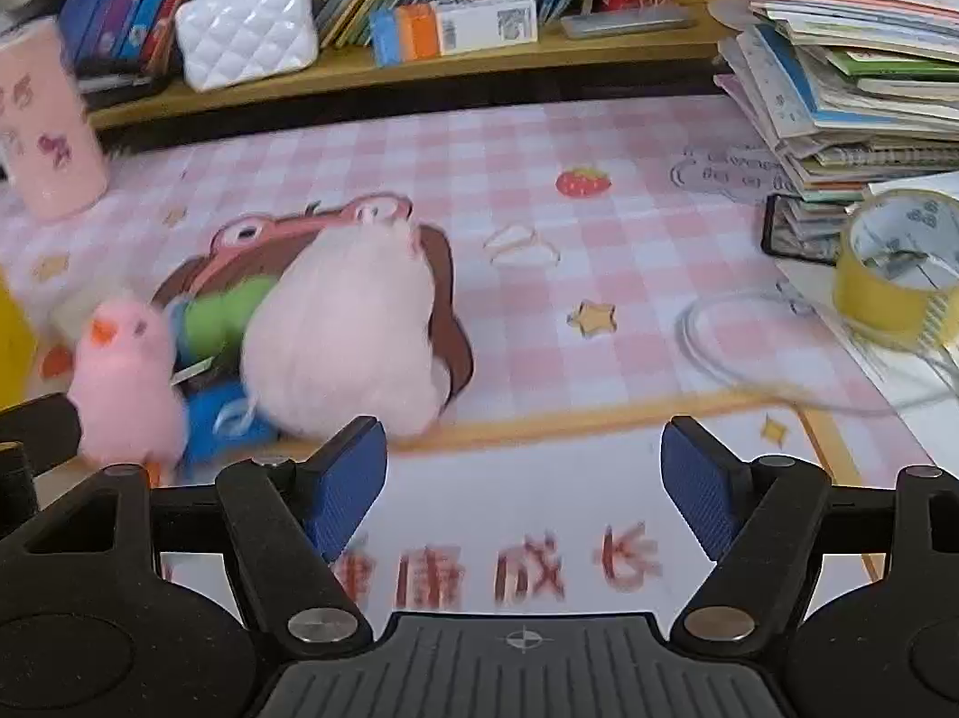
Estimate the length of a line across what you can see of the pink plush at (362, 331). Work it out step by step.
Real span ≈ 7.9 cm
Endpoints: (242, 352), (428, 321)
Apparent span = √((428 − 242)² + (352 − 321)²) = 189 px
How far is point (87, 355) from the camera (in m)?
0.233
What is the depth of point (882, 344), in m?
0.305
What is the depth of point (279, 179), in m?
0.488
